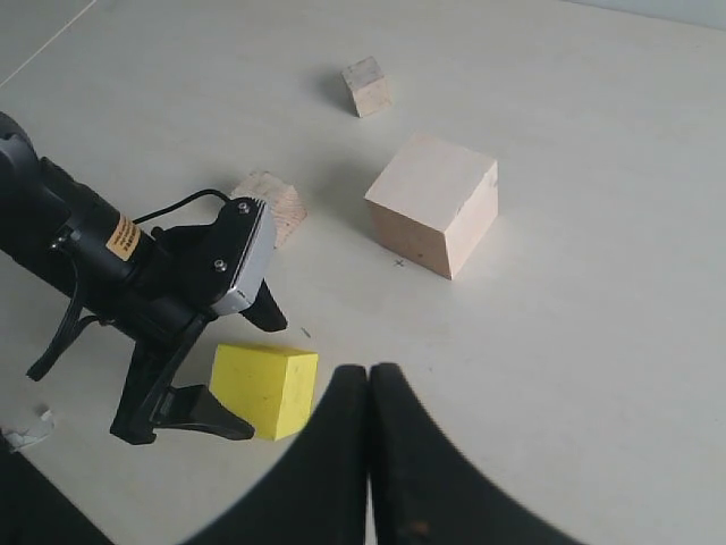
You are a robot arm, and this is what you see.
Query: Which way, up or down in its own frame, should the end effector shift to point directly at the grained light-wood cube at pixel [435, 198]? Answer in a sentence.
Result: Move the gripper down.
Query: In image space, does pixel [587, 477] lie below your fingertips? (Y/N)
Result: Y.
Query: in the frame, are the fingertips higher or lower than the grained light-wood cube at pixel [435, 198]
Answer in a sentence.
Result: In the frame, the fingertips appear lower than the grained light-wood cube at pixel [435, 198].
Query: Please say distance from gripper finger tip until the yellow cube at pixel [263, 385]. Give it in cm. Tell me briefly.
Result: roughly 31.1 centimetres
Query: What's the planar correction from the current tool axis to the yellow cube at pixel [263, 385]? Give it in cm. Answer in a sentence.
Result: Move the gripper 7.1 centimetres to the left and 16.5 centimetres down.
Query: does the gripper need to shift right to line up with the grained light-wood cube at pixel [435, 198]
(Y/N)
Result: Y.
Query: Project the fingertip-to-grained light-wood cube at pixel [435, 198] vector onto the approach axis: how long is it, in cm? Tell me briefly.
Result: Still 33.2 centimetres.
